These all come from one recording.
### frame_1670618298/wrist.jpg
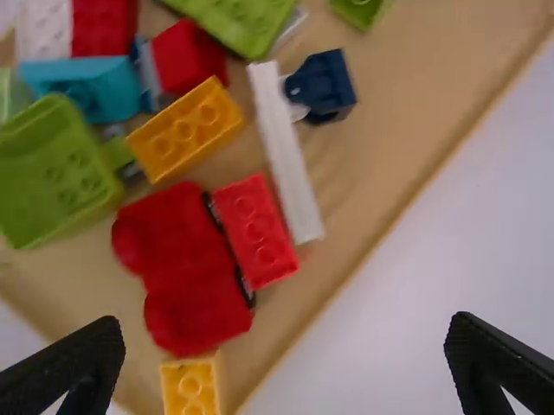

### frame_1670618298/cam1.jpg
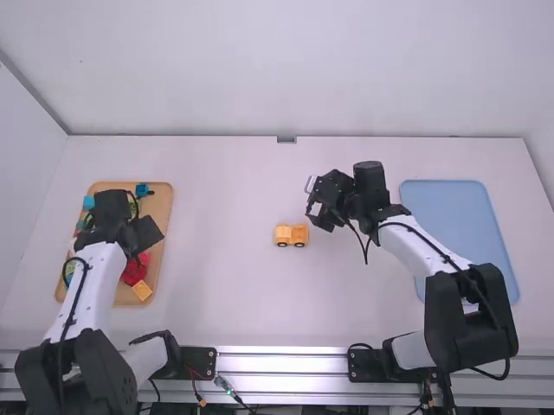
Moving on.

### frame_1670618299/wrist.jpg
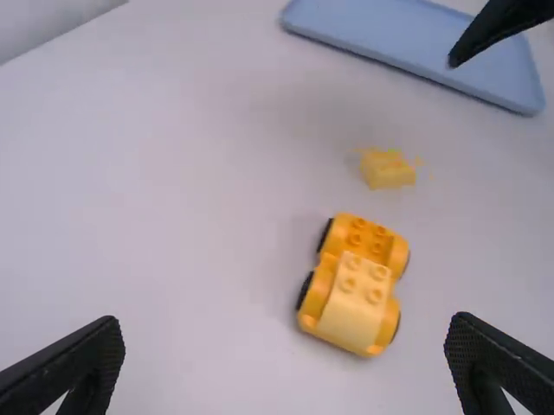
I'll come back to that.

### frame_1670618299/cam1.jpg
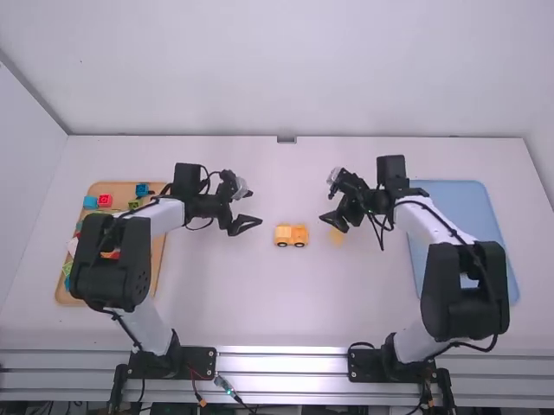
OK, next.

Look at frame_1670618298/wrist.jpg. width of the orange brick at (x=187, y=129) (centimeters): 3.4
